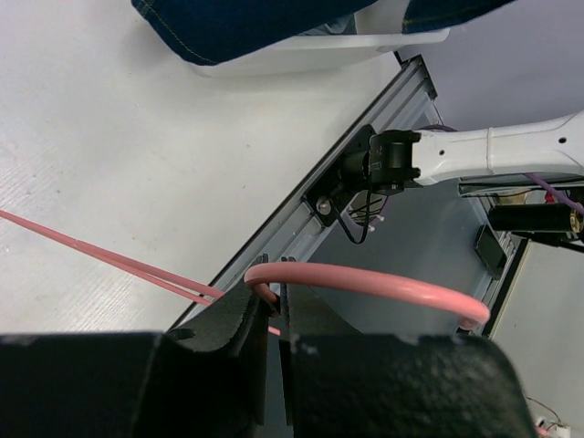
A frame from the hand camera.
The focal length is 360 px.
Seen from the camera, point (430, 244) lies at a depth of 74.0 centimetres.
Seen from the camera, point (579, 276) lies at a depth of 227.8 centimetres.
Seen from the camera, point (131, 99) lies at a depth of 41.2 centimetres.
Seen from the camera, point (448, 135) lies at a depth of 44.1 centimetres.
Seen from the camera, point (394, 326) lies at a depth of 67.3 centimetres.
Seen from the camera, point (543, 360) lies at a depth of 210.9 centimetres.
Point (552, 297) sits 229.3 centimetres from the camera.
